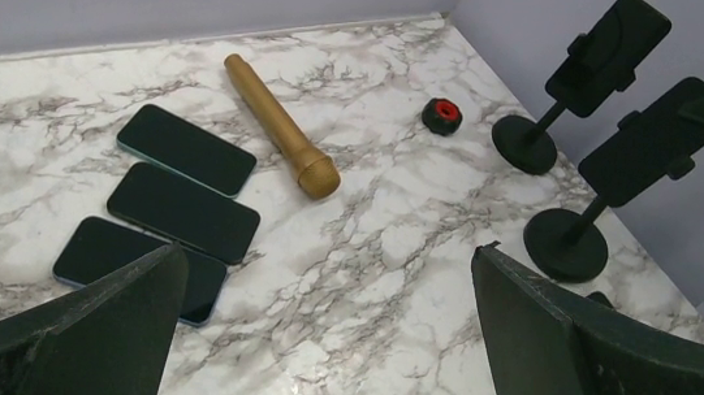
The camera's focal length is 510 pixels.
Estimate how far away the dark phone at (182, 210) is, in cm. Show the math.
True size ≈ 14.3 cm
Opposite edges: (120, 184), (250, 239)
Size in the image = sqrt((250 - 120)^2 + (239 - 184)^2) = 141 px
Distance = focal length * true size / size in the image = 510 * 14.3 / 141 = 51.7 cm
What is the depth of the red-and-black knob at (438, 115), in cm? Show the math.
True size ≈ 5.5 cm
Opposite edges: (426, 107), (457, 127)
Size in the image = sqrt((457 - 426)^2 + (127 - 107)^2) = 37 px
Distance = focal length * true size / size in the image = 510 * 5.5 / 37 = 75.8 cm
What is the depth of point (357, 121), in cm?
71.4
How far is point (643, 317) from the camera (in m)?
0.69
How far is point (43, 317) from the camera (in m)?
0.09
